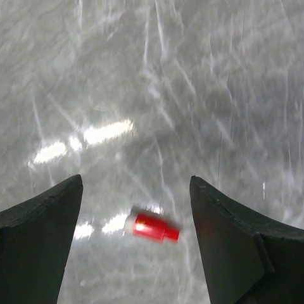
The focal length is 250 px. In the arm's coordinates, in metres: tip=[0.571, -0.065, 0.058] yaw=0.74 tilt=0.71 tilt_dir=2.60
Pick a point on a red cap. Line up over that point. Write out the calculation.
Red cap: at (151, 227)
Where the gripper would land: (147, 167)
Error right in the image ≈ 0.004 m
Error up in the image ≈ -0.046 m
Image right, in the arm's axes = (cos(yaw), sin(yaw)) = (cos(0.74), sin(0.74)) = (0.738, 0.674)
Image up, in the arm's axes = (-sin(yaw), cos(yaw)) = (-0.674, 0.738)
Move = error right × image right + error up × image up = 0.004 × (0.738, 0.674) + (-0.046) × (-0.674, 0.738) = (0.034, -0.031) m
Goal = tip + move = (0.571, -0.065) + (0.034, -0.031) = (0.605, -0.096) m
Length of the move = √(0.034² + (-0.031)²) = 0.046 m
Lined up to begin with (within 0.02 m)? 0.046 ≥ 0.02, so no
